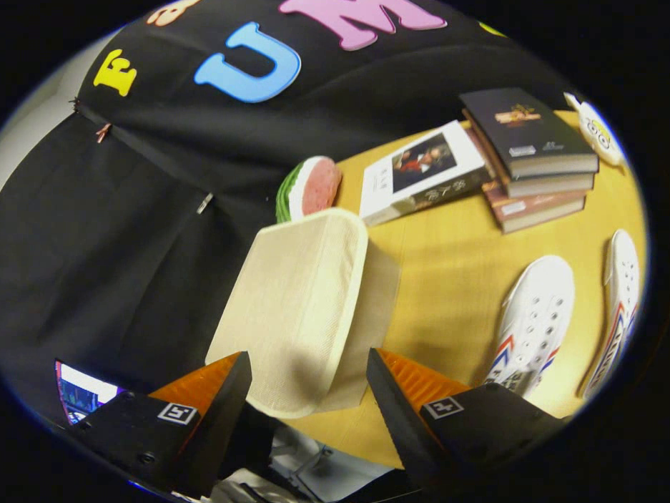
Query: I need the actual distance from point (391,304) to point (392,263), not the on-screen one. Report lengths in cm.
Result: 7.5 cm
Query: I need the actual distance from point (485,328) to point (304,201), not the on-screen one. Report lengths in cm.
Result: 47.5 cm
Query: I need the actual distance from point (262,146) to point (309,347), not the on-screen one. Report lengths in cm.
Result: 86.2 cm
Query: hey which is further back, point (309,347) or point (391,304)
Result: point (391,304)
Query: More than 50 cm between the camera and point (262,146)? (Y/N)
Result: Y
